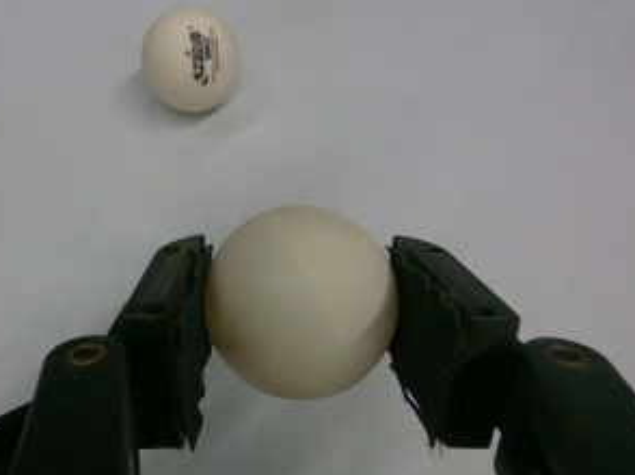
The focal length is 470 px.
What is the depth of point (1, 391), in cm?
15.8
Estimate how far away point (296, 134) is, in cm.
20.4
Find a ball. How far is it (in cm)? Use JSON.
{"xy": [301, 290], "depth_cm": 8.4}
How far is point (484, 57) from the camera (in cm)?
22.5
